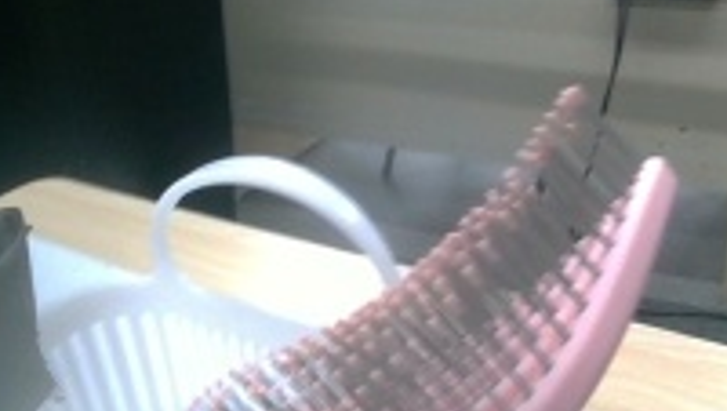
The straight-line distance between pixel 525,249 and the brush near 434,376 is 2.7 cm.
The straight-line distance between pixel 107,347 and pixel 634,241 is 19.1 cm.
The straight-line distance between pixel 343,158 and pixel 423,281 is 208.5 cm.
